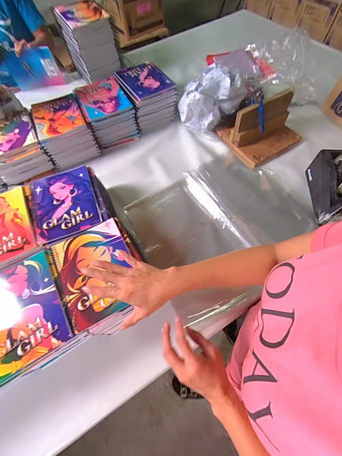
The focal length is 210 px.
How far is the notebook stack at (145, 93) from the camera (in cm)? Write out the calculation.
Endpoints: (137, 65), (165, 125)
Actual span ≈ 25.2 cm
Apparent span = √((165 − 137)² + (125 − 65)²) = 66 px
Depth = focal length × actual span / apparent span = 210 × 25.2 / 66 = 80.2 cm
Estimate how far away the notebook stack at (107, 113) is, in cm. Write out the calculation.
Endpoints: (96, 81), (123, 144)
Actual span ≈ 24.6 cm
Apparent span = √((123 − 96)² + (144 − 81)²) = 69 px
Depth = focal length × actual span / apparent span = 210 × 24.6 / 69 = 74.9 cm
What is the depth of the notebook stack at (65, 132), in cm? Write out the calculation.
Endpoints: (47, 101), (77, 164)
Actual span ≈ 24.3 cm
Apparent span = √((77 − 47)² + (164 − 101)²) = 70 px
Depth = focal length × actual span / apparent span = 210 × 24.3 / 70 = 72.9 cm
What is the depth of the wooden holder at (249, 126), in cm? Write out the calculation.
Endpoints: (216, 134), (293, 92)
Actual span ≈ 28.3 cm
Apparent span = √((293 − 216)² + (134 − 92)²) = 88 px
Depth = focal length × actual span / apparent span = 210 × 28.3 / 88 = 67.5 cm
